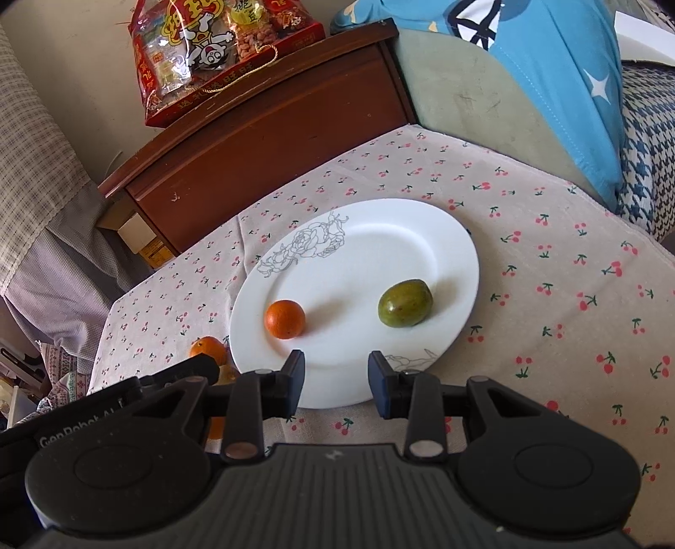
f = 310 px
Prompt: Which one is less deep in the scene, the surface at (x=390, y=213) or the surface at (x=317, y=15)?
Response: the surface at (x=390, y=213)

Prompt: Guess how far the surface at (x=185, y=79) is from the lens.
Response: 0.456m

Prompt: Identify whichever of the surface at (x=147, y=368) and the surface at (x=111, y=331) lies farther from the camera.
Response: the surface at (x=111, y=331)

